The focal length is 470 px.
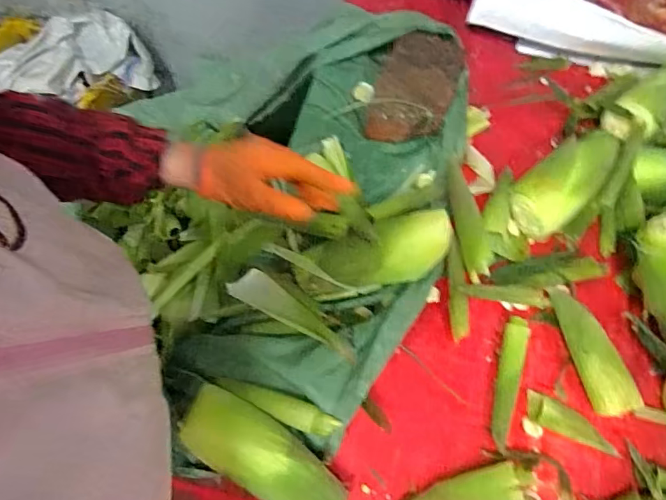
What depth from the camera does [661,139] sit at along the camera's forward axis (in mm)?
643

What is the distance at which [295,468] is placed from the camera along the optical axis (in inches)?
18.53

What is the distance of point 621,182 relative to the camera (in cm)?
62.9

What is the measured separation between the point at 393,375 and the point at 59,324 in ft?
1.308

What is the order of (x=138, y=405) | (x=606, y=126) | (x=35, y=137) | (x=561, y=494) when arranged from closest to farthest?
(x=138, y=405), (x=35, y=137), (x=561, y=494), (x=606, y=126)

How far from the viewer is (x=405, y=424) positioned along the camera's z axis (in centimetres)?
55.6

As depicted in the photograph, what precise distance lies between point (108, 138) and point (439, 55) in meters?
0.521

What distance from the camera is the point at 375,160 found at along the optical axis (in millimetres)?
682

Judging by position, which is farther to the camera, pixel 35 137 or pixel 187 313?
pixel 187 313

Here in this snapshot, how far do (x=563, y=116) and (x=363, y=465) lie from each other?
0.559 m

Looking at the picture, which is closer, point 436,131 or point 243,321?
point 243,321

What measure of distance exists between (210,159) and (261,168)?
5.0 centimetres

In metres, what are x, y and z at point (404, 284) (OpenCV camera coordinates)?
(0.090, 0.043, 0.591)

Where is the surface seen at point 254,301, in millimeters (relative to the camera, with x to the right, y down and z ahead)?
(-98, 65, 578)

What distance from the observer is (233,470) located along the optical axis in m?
0.464

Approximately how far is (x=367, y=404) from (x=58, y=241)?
1.189 ft

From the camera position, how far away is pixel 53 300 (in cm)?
27.2

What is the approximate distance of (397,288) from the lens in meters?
0.594

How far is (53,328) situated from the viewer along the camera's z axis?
0.883 feet

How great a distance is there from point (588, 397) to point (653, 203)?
0.278 metres

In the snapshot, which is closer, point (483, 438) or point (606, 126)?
point (483, 438)

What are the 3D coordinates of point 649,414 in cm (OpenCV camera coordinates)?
(37.1, 19.3, 54.5)

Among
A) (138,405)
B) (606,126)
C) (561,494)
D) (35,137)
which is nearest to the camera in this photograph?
(138,405)
